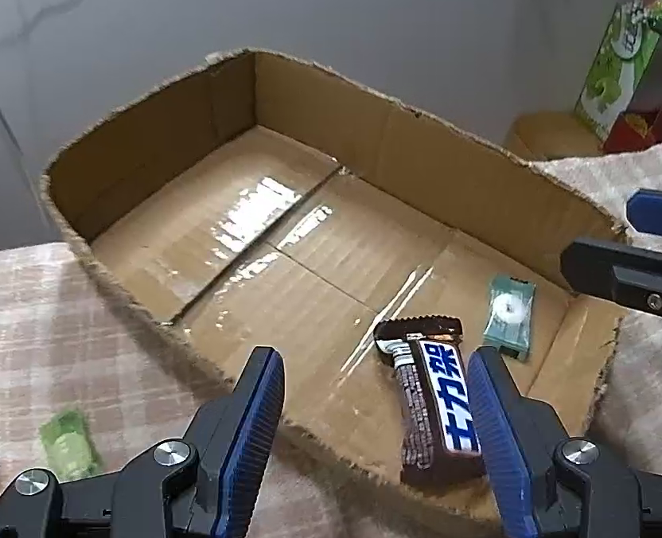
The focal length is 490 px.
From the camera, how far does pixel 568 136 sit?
0.784m

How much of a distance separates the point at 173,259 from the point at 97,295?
46mm

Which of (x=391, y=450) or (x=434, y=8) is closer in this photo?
(x=391, y=450)

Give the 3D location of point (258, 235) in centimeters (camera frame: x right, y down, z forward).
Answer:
(-4.0, -1.8, 26.7)

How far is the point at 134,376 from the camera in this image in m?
0.216

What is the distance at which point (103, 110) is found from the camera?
1.924ft

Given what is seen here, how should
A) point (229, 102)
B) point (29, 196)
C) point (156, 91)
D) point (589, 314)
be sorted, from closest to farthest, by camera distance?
point (589, 314)
point (156, 91)
point (229, 102)
point (29, 196)

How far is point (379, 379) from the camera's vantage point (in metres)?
0.218

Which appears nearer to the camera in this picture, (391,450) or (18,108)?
(391,450)

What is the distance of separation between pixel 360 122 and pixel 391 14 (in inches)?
16.06

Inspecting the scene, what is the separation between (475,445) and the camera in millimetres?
178

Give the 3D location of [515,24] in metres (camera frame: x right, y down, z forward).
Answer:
(0.280, -0.375, 0.646)

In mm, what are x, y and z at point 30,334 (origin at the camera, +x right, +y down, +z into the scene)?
(-158, 37, 221)

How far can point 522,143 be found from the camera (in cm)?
79.9

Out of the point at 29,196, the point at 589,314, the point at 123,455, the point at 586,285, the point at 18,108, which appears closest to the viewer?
the point at 586,285

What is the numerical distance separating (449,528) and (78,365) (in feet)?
0.594

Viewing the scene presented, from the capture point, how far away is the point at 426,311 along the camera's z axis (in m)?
0.241

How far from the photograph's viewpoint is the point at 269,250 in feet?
0.860

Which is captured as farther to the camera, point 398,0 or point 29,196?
point 29,196

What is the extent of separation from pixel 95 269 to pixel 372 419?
134mm

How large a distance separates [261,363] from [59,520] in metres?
0.058

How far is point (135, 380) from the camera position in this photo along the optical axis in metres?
0.214
